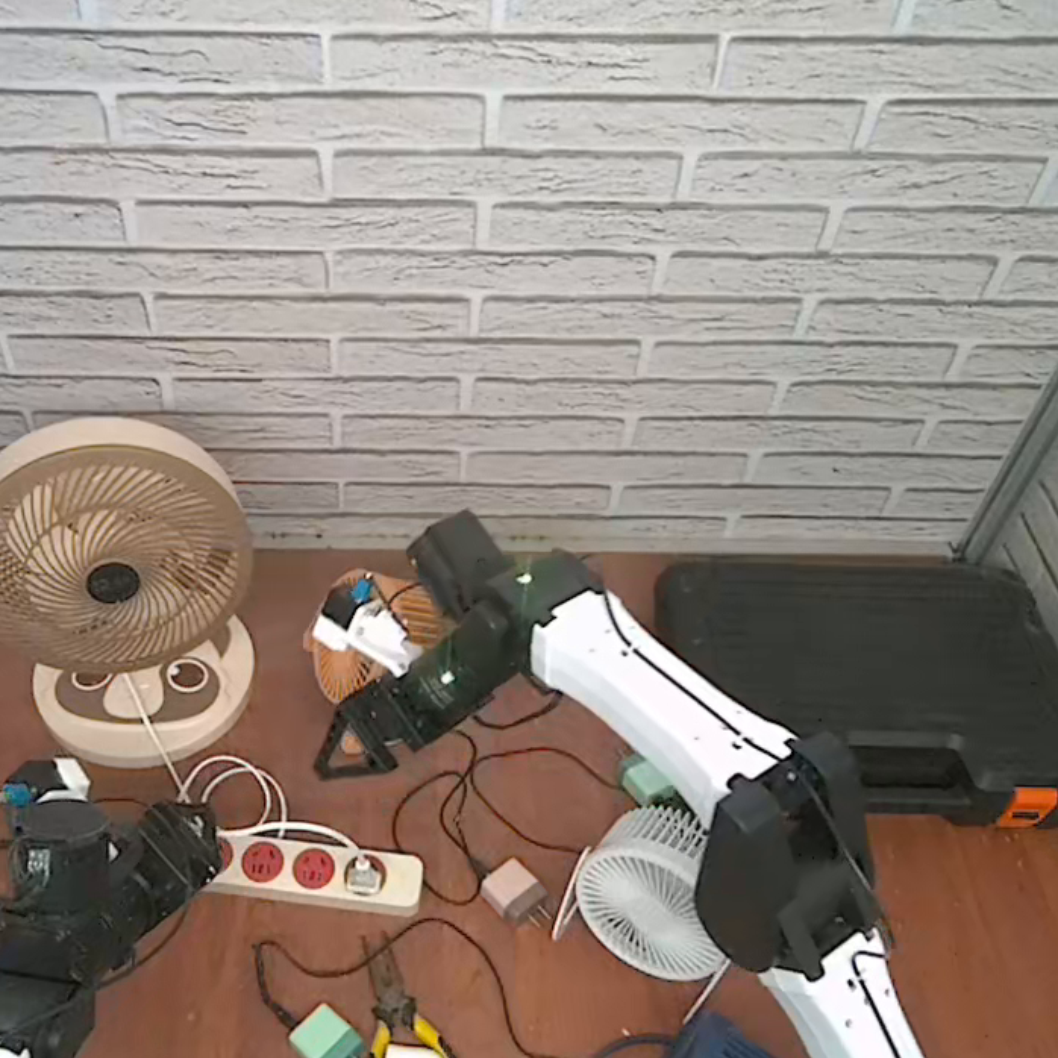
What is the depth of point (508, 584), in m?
0.756
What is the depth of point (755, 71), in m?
0.873
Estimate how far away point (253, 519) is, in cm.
123.7
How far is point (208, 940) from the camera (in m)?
0.932
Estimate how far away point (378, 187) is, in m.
0.941
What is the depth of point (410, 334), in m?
1.062
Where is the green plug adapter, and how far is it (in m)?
(323, 1039), 0.858 m
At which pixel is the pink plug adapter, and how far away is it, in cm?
(513, 890), 94.6 cm
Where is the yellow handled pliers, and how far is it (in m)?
(393, 1014), 0.885 m
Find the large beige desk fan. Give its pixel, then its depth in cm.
(112, 557), 87.1 cm
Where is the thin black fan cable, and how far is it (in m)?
(290, 1020), 0.878 m
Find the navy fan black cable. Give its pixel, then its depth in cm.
(640, 1036), 88.6 cm
